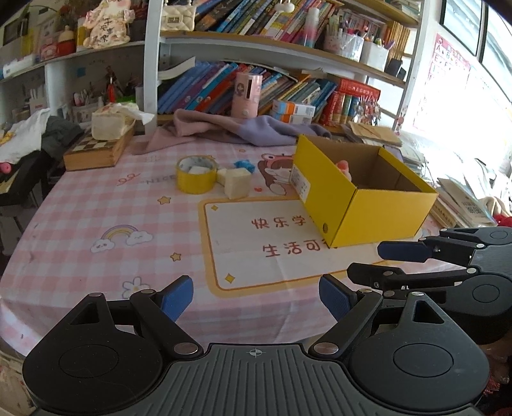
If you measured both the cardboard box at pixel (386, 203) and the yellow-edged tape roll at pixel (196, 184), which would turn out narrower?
the yellow-edged tape roll
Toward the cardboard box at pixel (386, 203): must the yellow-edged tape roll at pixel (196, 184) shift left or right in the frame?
right
